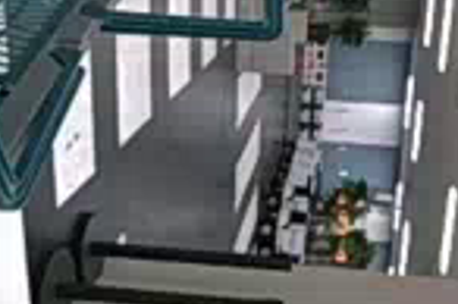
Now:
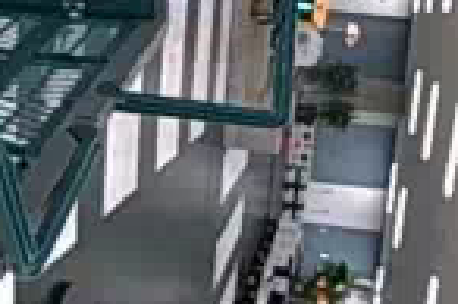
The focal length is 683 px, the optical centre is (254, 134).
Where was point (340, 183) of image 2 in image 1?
[356, 101]
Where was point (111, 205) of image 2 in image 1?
[127, 134]
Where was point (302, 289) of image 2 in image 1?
[323, 207]
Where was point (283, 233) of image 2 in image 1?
[302, 153]
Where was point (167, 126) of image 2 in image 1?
[178, 54]
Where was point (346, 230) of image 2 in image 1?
[364, 147]
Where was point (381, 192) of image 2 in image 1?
[397, 107]
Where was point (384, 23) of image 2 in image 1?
out of view
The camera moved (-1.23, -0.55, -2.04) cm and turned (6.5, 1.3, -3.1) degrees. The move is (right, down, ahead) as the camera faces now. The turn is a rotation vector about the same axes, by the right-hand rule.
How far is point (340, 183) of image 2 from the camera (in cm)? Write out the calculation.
In image 1: (356, 101)
Lens distortion: small
Corrected for the turn = (356, 101) rotated by (-6.5, -1.3, 3.1) degrees = (340, 184)
Parallax in y = 184 - 183 = 1 px, too small to triangulate
Estimated depth ≈ 1157.0 cm
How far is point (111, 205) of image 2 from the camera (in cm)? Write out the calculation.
In image 1: (127, 134)
Lens distortion: small
Corrected for the turn = (127, 134) rotated by (-6.5, -1.3, 3.1) degrees = (108, 205)
Parallax in x = 108 - 111 = -3 px, too small to triangulate
Estimated depth ≈ 338.6 cm
